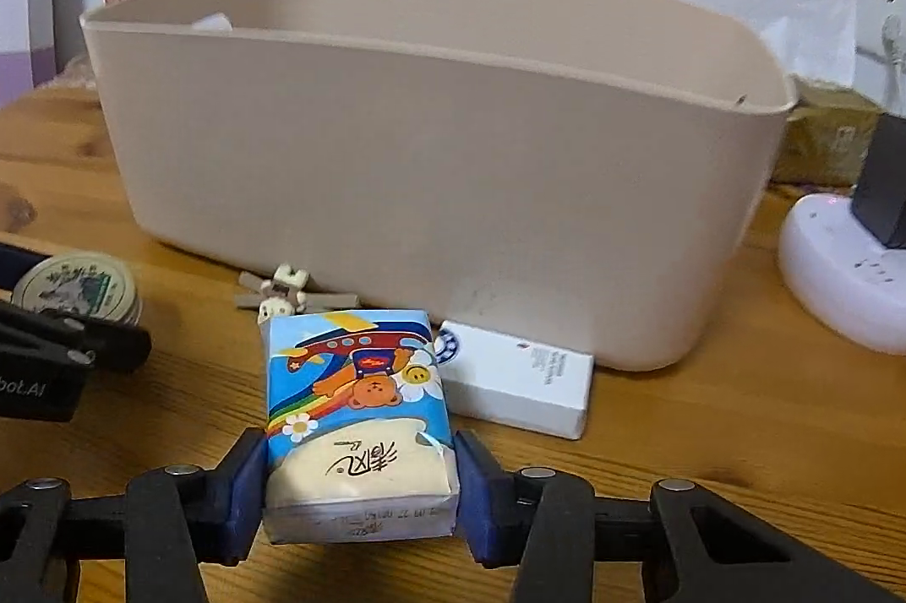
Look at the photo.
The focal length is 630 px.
### Does the colourful tissue pack fit in 0.09 m of space side to side? Write 1 for yes and 0 for no.
1

### which of the white box at (501, 378) and the colourful tissue pack does the camera see from farther away
The white box lies farther out.

